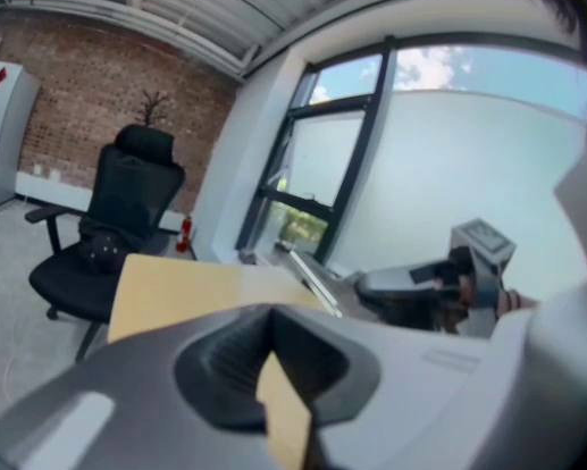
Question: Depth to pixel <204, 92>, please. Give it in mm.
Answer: About 1727 mm.

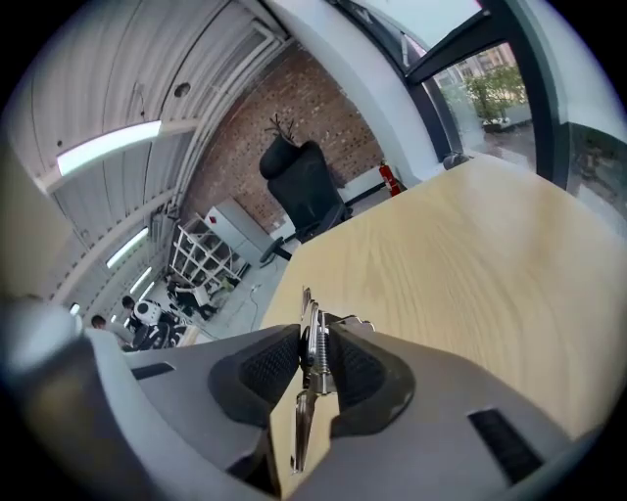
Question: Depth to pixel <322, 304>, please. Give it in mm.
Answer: About 251 mm.

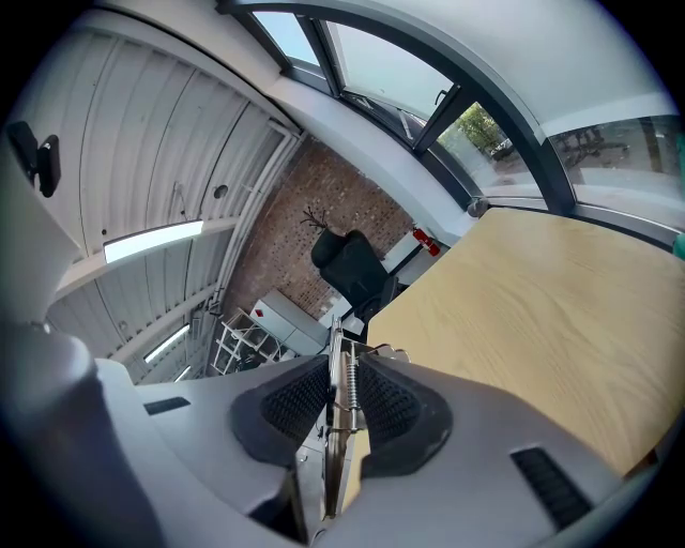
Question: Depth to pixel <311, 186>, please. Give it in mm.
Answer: About 2410 mm.

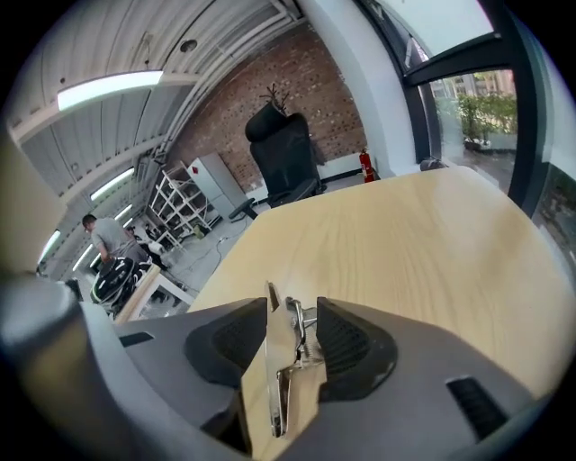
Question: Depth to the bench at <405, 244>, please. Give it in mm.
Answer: About 146 mm.

